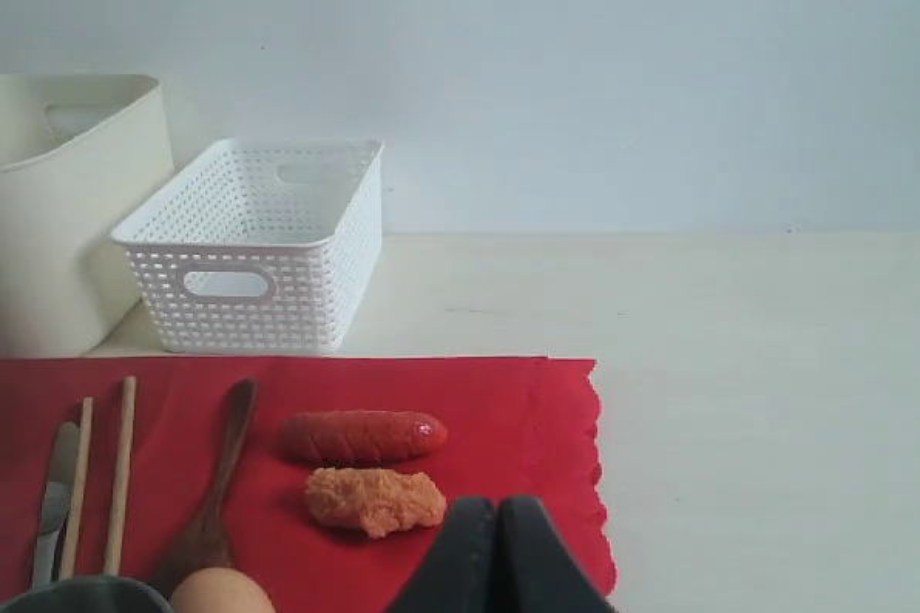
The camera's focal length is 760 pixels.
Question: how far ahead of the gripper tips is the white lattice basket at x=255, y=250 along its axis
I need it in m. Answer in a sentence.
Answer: Counting only the direction the gripper points, the white lattice basket at x=255, y=250 is ahead of the jaw tips by 0.372 m.

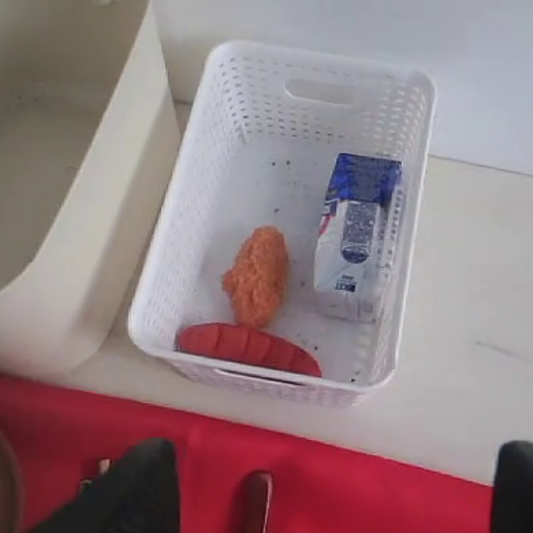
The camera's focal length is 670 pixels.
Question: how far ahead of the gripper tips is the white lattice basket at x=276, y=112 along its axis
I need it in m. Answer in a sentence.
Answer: Counting only the direction the gripper points, the white lattice basket at x=276, y=112 is ahead of the jaw tips by 0.397 m.

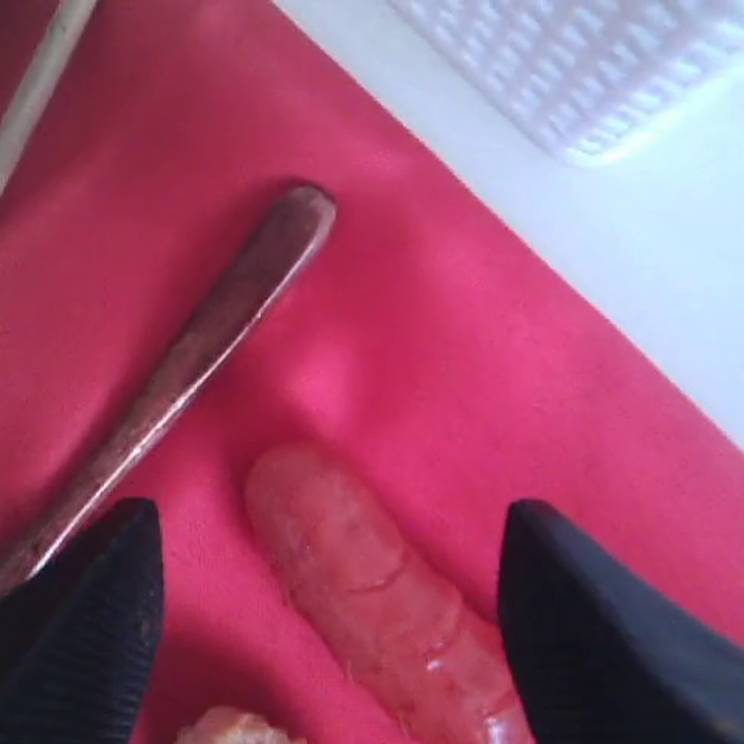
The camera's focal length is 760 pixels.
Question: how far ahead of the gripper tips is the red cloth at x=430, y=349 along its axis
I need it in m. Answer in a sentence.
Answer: Counting only the direction the gripper points, the red cloth at x=430, y=349 is ahead of the jaw tips by 0.062 m.

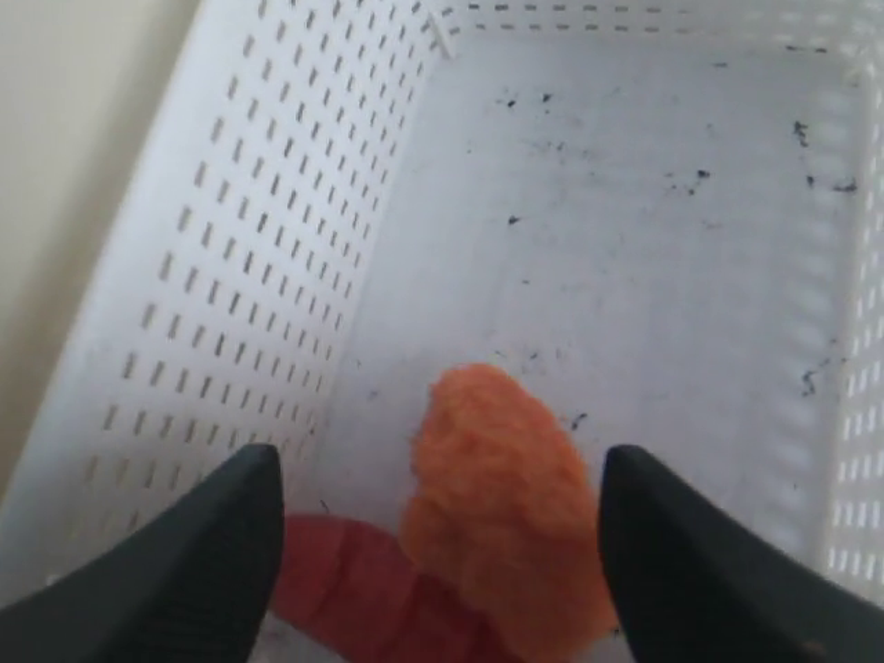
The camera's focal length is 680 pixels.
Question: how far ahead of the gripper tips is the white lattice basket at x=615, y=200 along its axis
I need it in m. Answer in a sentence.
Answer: Counting only the direction the gripper points, the white lattice basket at x=615, y=200 is ahead of the jaw tips by 0.088 m.

